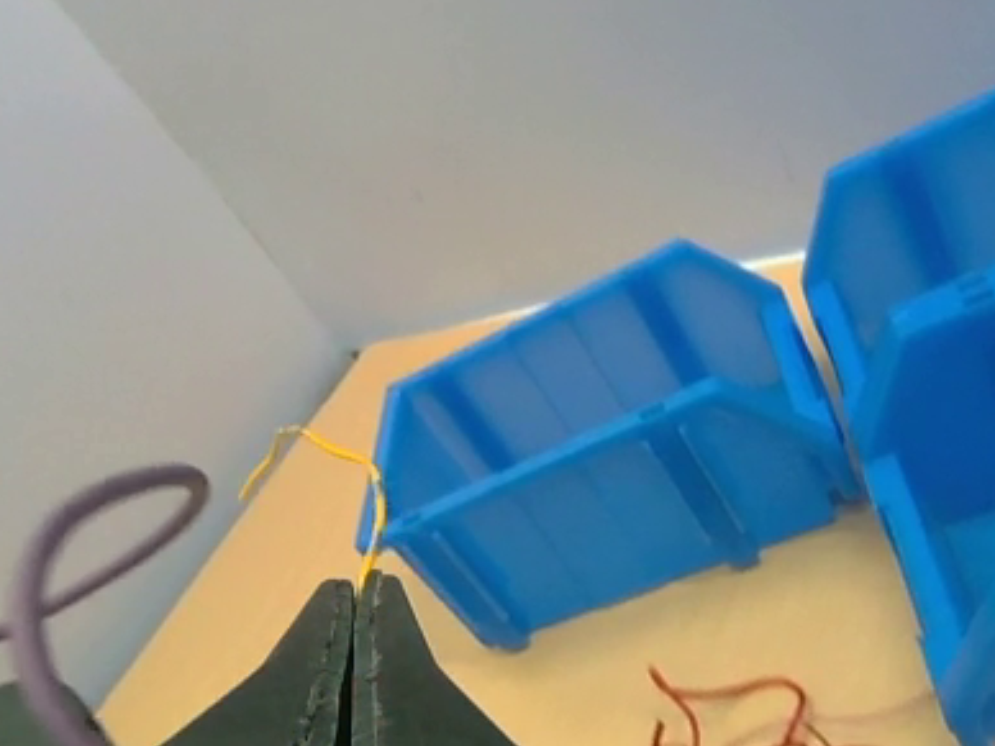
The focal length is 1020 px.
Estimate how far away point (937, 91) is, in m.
0.562
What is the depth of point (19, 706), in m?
0.247
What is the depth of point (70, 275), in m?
0.868
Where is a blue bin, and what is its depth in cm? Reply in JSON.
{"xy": [639, 437], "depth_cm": 46.8}
